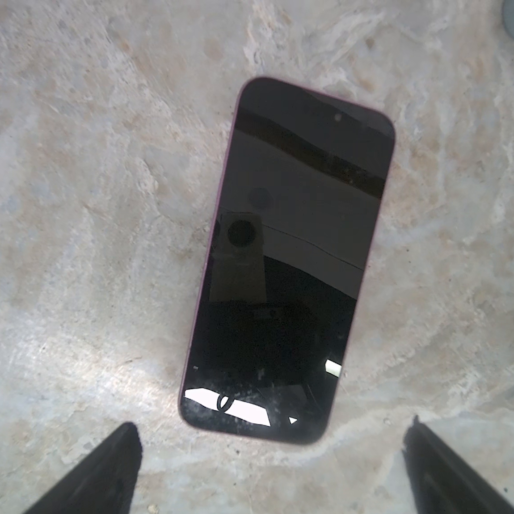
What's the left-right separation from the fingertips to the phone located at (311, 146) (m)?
0.019 meters to the right.
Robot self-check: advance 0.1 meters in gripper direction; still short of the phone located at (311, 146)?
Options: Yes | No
No
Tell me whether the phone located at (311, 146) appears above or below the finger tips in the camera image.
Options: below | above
above
